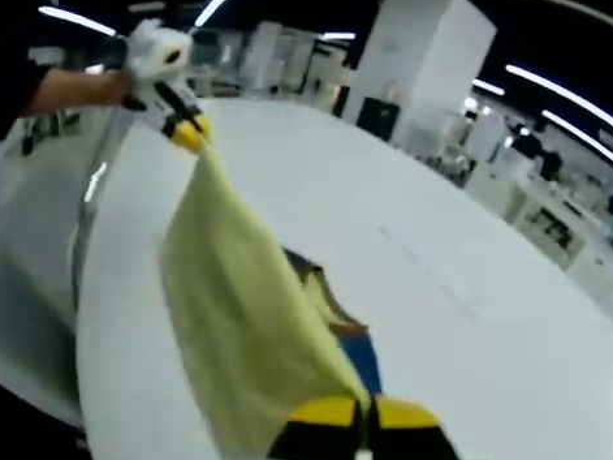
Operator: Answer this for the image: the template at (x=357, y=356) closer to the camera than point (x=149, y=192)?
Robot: yep
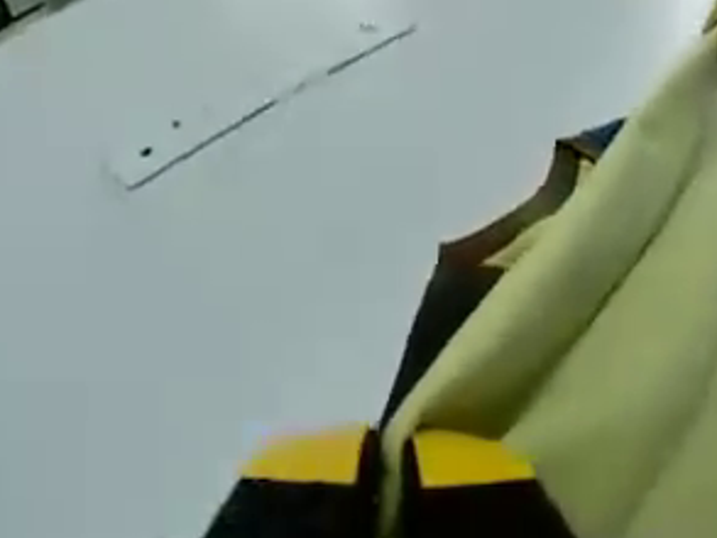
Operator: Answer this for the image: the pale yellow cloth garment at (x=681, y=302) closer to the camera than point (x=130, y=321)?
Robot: yep
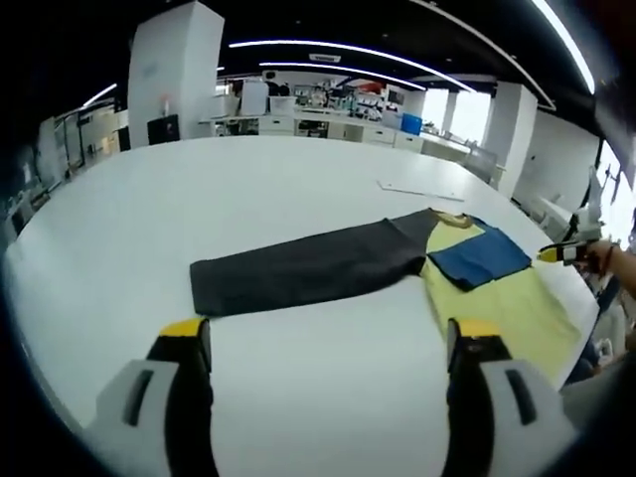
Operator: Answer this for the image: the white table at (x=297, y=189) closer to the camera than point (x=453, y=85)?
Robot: yep
